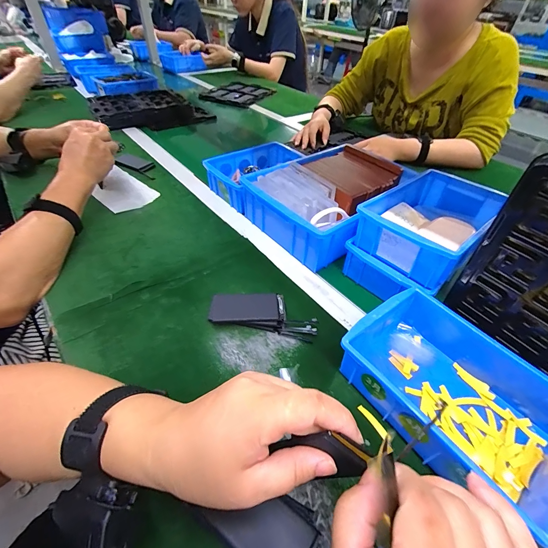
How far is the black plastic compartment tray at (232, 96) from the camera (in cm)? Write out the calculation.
Edge pixels: (198, 98), (275, 91)
True size ~ 31.4 cm
Size in pixels = sqrt((275 - 198)**2 + (98 - 91)**2) = 77 px
Focal length ~ 290 px
Distance from the camera = focal length * true size / size in pixels = 290 * 31.4 / 77 = 118.3 cm
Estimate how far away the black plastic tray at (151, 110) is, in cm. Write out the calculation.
Edge pixels: (98, 120), (204, 109)
True size ~ 34.8 cm
Size in pixels = sqrt((204 - 98)**2 + (120 - 109)**2) = 107 px
Distance from the camera = focal length * true size / size in pixels = 290 * 34.8 / 107 = 94.3 cm
